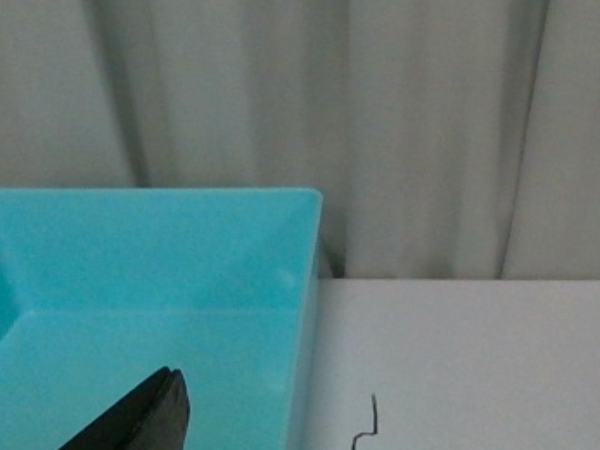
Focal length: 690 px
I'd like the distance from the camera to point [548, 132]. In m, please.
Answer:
0.457 m
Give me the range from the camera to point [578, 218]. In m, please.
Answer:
0.498 m
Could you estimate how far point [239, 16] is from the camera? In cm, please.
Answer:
43.5 cm
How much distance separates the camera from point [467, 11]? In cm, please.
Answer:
41.7 cm
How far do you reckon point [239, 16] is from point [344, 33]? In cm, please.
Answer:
6.8 cm
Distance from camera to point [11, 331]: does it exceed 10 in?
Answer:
Yep
